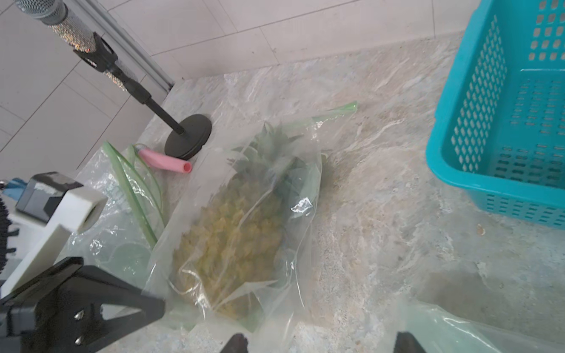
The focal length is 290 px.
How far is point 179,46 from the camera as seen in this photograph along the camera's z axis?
0.763 m

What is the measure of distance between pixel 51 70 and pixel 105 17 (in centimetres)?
17.1

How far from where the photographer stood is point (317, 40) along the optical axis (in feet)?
1.833

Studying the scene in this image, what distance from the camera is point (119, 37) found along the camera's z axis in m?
0.803

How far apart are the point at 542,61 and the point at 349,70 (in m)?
0.284

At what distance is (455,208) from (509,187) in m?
0.114

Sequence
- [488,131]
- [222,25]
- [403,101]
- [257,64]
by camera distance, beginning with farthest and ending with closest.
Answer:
[257,64]
[222,25]
[403,101]
[488,131]

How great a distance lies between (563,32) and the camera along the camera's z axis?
0.284 meters

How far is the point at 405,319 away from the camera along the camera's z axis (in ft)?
0.889

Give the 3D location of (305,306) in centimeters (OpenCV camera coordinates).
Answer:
(2.9, 14.4, 33.7)

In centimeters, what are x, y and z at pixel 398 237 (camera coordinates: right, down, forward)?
(13.6, 6.7, 31.8)

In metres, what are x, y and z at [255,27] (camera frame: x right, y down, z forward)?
(-0.049, -0.284, 0.604)

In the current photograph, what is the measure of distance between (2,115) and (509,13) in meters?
0.915

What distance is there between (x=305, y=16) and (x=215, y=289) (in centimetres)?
45.7

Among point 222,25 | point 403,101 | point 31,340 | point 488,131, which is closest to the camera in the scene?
point 31,340

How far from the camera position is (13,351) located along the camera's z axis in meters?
0.239

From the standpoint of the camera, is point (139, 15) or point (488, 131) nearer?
point (488, 131)

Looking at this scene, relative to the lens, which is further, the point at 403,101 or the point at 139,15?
the point at 139,15

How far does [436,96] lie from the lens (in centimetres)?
38.9

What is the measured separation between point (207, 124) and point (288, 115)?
0.645ft

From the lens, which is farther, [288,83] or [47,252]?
[288,83]

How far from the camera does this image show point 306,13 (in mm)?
522

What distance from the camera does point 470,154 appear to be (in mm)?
278
